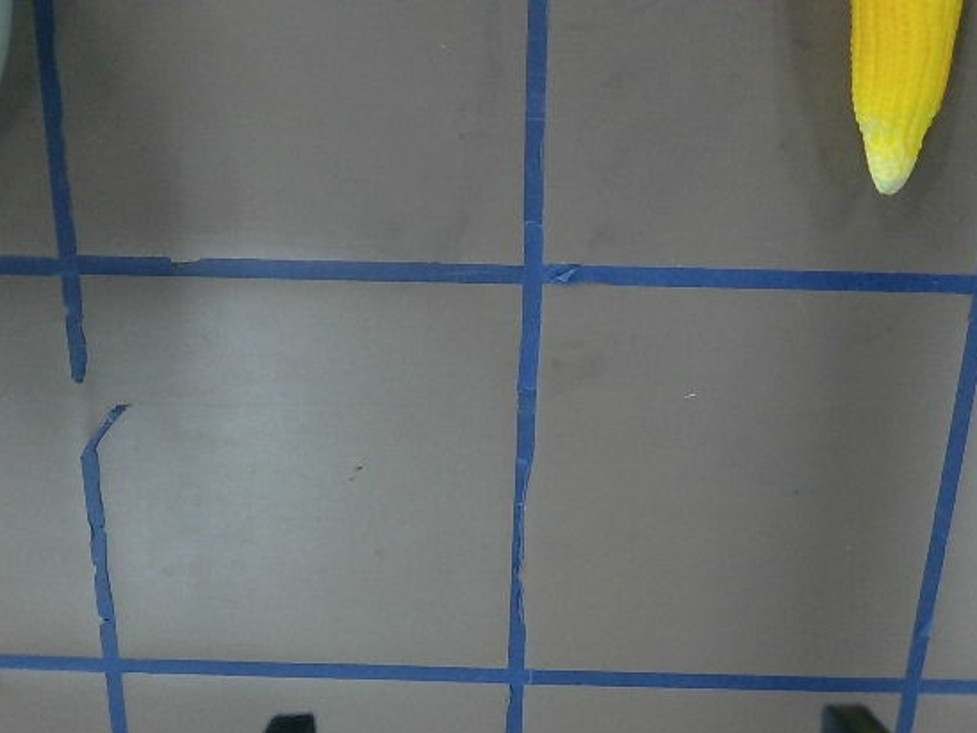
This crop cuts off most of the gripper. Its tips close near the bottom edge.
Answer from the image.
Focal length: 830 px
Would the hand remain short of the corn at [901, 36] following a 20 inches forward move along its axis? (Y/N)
N
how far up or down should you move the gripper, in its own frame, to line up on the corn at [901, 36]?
8.2 inches up
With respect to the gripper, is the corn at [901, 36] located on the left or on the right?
Right
